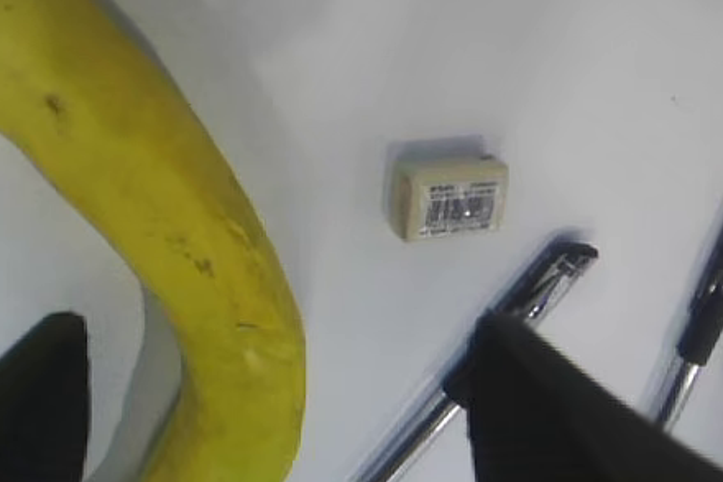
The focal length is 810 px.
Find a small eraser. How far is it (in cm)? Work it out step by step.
Pixel: (439, 196)
Opposite edges: (392, 201), (505, 196)
Span in the image = √((505 − 392)² + (201 − 196)²) = 113 px
Physical span ≈ 3.3 cm
Depth = focal length × physical span ÷ span in the image = 810 × 3.3 ÷ 113 = 23.7 cm
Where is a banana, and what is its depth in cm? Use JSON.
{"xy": [30, 48], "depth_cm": 15.2}
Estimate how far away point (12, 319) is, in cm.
20.8
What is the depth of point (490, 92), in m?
0.232
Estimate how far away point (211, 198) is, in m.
0.174
